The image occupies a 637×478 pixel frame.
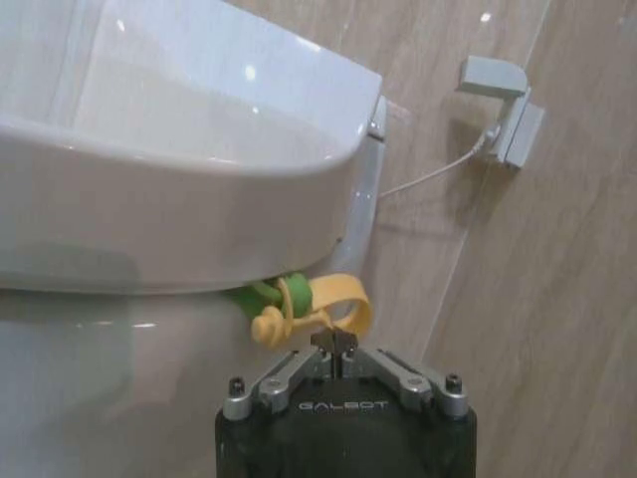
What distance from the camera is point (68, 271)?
11.6cm

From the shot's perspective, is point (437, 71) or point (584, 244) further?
point (437, 71)

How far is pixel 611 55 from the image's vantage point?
0.42 meters

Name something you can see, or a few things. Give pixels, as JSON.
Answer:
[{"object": "tag", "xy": [309, 306]}]

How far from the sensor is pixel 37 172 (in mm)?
102

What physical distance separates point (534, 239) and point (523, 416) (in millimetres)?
192

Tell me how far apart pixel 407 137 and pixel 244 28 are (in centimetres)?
47.0

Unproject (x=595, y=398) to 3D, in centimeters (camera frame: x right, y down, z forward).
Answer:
(23.3, 9.9, 27.3)

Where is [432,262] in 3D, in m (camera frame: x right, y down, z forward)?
(0.262, 0.034, 0.765)

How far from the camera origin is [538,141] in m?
0.54

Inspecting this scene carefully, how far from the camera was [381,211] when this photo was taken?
0.77 meters

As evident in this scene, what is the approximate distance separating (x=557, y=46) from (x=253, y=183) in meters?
0.68

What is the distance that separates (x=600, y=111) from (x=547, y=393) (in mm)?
277

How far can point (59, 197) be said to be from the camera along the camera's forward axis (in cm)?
10.8

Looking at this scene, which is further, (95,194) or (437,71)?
(437,71)

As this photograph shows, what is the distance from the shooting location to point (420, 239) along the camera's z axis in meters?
0.77

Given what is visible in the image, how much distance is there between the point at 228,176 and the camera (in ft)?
0.46

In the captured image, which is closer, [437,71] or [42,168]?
[42,168]
